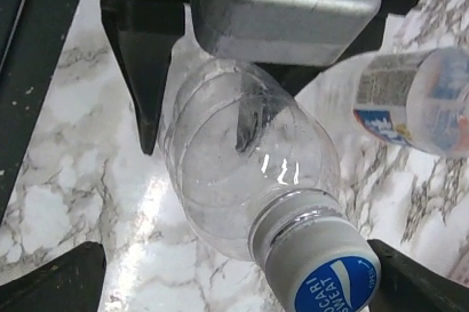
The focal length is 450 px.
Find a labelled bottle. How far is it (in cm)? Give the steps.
Pixel: (443, 102)
Edge pixels: (430, 152), (456, 48)
Size in the image = √((456 - 430)² + (152 - 48)²) = 107 px
Physical size ≈ 6.6 cm
Distance from the camera = focal length · physical size / size in the image = 450 · 6.6 / 107 = 27.8 cm
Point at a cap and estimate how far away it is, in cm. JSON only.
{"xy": [320, 268], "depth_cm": 11.7}
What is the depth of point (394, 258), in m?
0.119
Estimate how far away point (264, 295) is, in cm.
45.1
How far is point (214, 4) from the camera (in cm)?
9.9
